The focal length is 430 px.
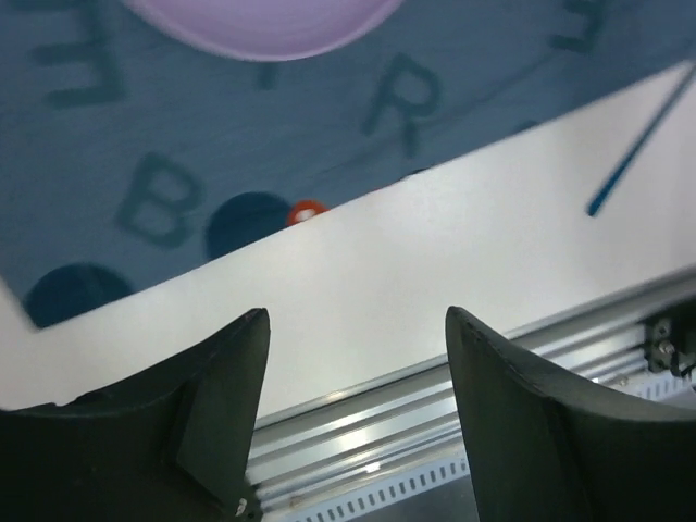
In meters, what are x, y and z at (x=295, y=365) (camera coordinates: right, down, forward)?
(-0.048, 0.086, 0.349)

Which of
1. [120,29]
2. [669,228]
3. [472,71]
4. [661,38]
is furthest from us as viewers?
[669,228]

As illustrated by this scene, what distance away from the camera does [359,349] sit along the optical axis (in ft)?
1.17

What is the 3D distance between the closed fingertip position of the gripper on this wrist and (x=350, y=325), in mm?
199

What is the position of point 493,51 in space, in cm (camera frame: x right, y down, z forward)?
(9.4, -14.2, 28.4)

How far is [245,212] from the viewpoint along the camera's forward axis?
0.948 ft

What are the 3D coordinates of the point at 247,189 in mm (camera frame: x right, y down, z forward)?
(-71, -48, 284)

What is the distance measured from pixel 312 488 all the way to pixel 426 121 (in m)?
0.34

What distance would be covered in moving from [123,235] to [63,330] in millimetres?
85

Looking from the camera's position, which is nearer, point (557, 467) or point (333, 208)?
point (557, 467)

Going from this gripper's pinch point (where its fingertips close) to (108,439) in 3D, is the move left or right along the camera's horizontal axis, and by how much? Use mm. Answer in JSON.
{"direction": "left", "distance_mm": 33}

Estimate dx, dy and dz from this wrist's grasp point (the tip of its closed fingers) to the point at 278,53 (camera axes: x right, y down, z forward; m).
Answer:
(-0.043, -0.136, 0.089)

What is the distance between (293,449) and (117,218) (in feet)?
0.81

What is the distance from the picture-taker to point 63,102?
0.24 meters

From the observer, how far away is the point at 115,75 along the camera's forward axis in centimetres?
24.2

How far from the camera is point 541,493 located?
0.07m

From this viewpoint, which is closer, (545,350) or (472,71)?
(472,71)

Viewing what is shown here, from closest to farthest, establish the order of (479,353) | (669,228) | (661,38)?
(479,353), (661,38), (669,228)

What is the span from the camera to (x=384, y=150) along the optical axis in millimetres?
294

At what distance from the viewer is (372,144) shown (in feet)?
0.95

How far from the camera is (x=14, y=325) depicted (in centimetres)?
28.6

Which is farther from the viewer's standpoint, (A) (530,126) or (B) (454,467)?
(B) (454,467)

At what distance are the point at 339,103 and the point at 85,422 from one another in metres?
0.26

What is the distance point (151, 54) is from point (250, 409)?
21.9 centimetres

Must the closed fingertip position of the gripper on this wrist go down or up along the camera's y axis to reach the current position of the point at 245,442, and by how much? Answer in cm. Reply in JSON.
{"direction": "down", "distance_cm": 3.1}

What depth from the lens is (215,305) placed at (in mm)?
313

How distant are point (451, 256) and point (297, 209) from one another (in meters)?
0.13
